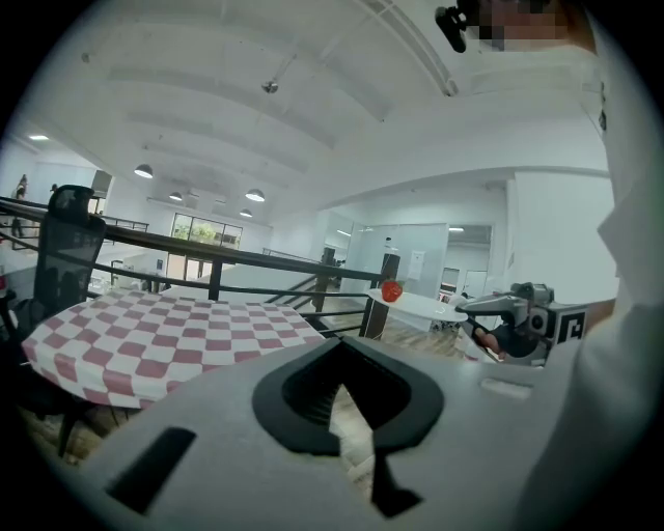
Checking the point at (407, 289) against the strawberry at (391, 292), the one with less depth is the strawberry at (391, 292).
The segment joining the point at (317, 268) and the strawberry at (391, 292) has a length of 1.0 m.
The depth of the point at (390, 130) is 2.0 m.
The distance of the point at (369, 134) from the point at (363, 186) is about 1.2 m.
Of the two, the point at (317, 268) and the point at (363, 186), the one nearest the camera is the point at (317, 268).
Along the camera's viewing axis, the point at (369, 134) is 2.4 m out.
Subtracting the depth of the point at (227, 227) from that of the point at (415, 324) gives -2.2 m.
